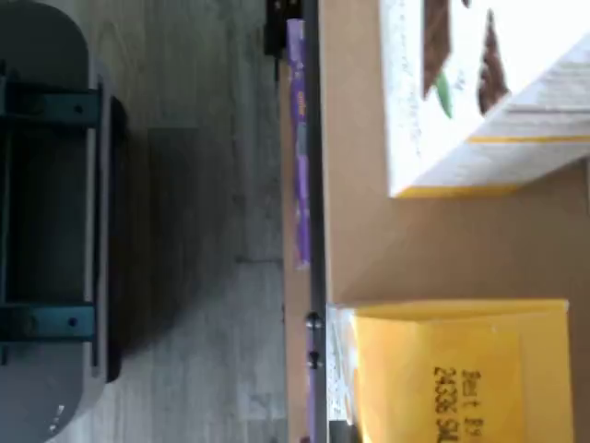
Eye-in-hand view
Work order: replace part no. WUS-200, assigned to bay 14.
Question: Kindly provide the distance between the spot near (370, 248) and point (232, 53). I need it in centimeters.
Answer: 85.5 cm.

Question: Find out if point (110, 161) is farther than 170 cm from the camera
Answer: No.

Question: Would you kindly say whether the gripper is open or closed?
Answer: The gripper can't be seen clearly enough in this photo to tell whether it is open or closed.

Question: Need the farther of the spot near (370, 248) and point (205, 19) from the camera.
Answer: Point (205, 19).

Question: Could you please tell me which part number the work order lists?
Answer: WUS-200

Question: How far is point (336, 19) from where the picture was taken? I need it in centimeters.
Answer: 26.5 cm.

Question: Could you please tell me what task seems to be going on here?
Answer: The camera appears to be held over packaged goods on a brown surface, perhaps to pick up or inspect one of them.

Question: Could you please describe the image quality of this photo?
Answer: The photo is somewhat blurry and low in resolution, though the main shapes are still easy to make out.

